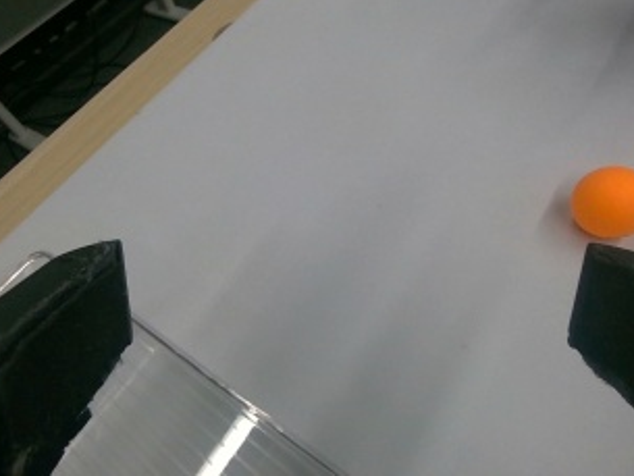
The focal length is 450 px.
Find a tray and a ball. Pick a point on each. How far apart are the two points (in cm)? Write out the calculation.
Tray: pixel (179, 414), depth ≈ 25.4 cm
Ball: pixel (612, 200), depth ≈ 24.0 cm
Difference across the image ≈ 26.4 cm
Depth difference = 25.4 - 24.0 = 1.4 cm
Distance = √(difference across the image² + depth difference²) = √(26.4² + 1.4²) = 26.4 cm
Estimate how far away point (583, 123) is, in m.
0.315
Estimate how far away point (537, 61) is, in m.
0.356
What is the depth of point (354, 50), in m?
0.403
